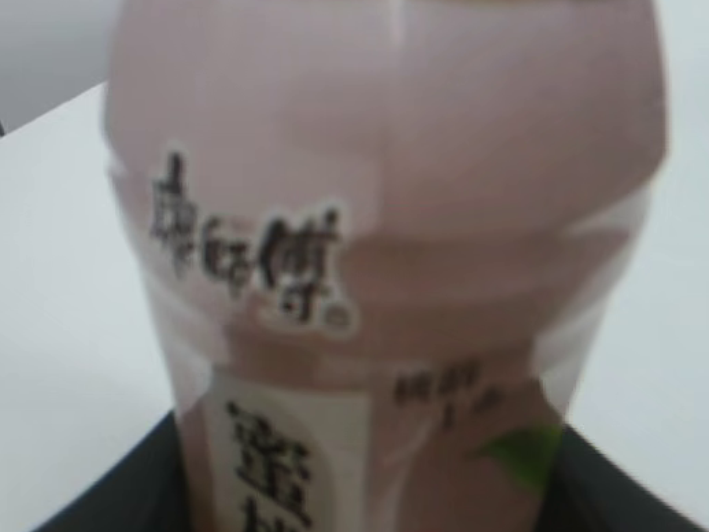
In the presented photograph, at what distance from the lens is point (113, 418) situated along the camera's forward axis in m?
0.244

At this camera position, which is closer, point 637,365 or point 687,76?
point 637,365

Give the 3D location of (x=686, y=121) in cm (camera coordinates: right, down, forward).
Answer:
(18.4, -8.1, 37.8)

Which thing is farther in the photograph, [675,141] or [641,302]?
[675,141]

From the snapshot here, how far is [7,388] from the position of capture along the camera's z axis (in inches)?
10.10

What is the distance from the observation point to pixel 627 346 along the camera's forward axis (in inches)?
10.25

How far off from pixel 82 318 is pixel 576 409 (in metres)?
0.197

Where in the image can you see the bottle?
[384,204]

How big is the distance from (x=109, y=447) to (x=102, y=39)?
0.424 meters

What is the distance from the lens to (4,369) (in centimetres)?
26.3

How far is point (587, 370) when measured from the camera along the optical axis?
0.825ft

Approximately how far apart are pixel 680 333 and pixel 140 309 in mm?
216

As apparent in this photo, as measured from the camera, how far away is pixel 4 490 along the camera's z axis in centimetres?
22.5

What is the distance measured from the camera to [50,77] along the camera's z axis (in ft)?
1.748

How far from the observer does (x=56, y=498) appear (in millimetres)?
223

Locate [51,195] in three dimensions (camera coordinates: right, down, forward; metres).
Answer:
(-0.158, -0.037, 0.349)

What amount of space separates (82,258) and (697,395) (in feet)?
0.849
